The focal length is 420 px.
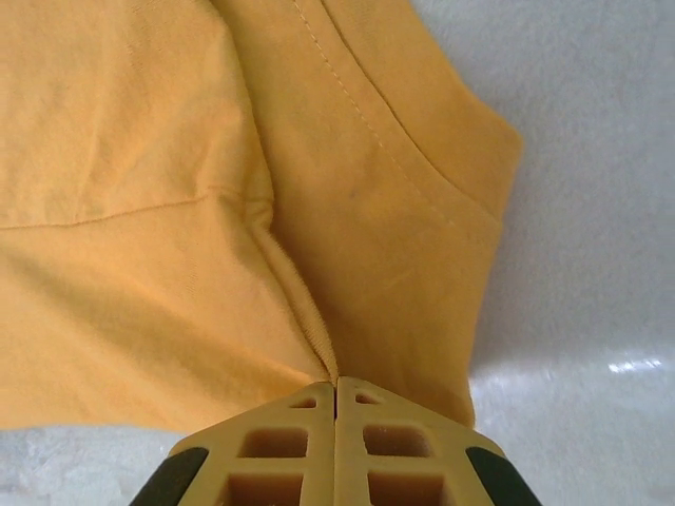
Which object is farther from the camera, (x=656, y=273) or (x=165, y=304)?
(x=165, y=304)

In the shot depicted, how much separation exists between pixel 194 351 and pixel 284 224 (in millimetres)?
47

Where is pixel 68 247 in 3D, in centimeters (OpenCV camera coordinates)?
(-8.4, -0.1, 13.0)

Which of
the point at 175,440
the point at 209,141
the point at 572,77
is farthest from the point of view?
the point at 175,440

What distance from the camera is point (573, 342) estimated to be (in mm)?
97

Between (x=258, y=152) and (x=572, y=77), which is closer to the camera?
(x=572, y=77)

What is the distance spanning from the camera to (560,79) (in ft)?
0.28

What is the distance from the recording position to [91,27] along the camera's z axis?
0.11m

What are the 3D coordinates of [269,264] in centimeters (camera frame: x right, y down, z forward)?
(-1.7, 0.4, 10.8)

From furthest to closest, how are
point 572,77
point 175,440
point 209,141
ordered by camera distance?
point 175,440, point 209,141, point 572,77

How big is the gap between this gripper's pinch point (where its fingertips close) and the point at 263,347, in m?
0.03

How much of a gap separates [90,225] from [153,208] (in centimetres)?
2.6

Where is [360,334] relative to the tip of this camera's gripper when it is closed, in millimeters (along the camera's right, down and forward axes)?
(6, -12, 16)

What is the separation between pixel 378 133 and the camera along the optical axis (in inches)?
3.86

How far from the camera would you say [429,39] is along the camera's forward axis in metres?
0.09

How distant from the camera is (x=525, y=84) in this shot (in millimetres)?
88

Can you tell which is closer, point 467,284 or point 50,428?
point 467,284

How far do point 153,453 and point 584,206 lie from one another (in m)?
0.16

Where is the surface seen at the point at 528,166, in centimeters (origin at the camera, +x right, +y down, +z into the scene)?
(4.3, -1.9, 9.1)

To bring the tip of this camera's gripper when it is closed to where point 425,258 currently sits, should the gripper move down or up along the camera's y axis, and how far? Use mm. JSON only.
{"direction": "up", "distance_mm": 32}

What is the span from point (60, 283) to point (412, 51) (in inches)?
5.02

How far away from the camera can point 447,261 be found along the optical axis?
0.10 metres

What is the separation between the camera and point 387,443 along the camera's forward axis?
73mm

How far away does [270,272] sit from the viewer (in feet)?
0.35

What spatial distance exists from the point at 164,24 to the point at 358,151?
2.34 inches

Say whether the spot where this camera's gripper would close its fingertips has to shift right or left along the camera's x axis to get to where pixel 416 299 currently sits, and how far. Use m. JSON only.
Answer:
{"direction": "right", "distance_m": 0.020}
